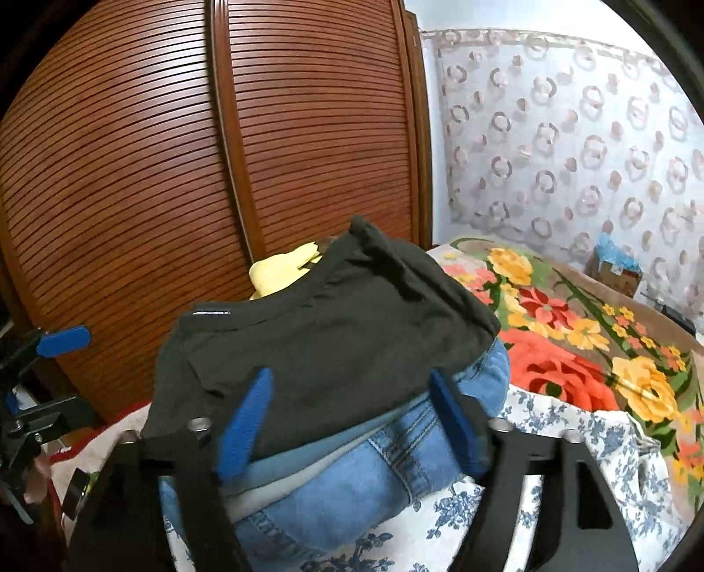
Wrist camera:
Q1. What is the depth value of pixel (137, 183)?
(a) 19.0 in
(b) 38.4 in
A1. (a) 19.0 in

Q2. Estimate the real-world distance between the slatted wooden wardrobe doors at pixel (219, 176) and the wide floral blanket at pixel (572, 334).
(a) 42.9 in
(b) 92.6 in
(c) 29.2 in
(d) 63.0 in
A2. (a) 42.9 in

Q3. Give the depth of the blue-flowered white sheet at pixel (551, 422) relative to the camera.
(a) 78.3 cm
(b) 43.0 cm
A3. (b) 43.0 cm

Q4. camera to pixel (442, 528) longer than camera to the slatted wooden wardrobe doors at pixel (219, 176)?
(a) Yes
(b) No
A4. (b) No

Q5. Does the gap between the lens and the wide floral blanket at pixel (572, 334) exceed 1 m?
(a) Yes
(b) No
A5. (b) No

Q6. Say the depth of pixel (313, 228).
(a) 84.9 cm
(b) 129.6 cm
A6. (a) 84.9 cm

